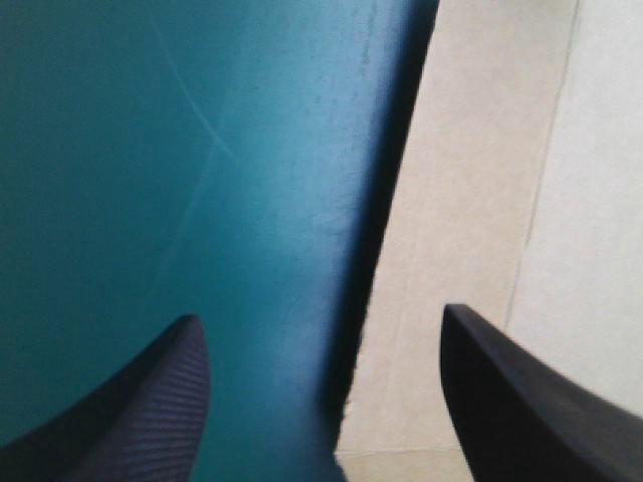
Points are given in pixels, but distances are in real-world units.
The estimated distance from pixel [27, 215] to pixel [514, 192] is 0.265 m.
The camera sees pixel [592, 380] at a depth of 0.300 m.
By my estimate, pixel [473, 285] is 0.288 m from the camera.
The front-to-back separation from pixel [53, 246] back to pixel [601, 270] is 0.045 m.
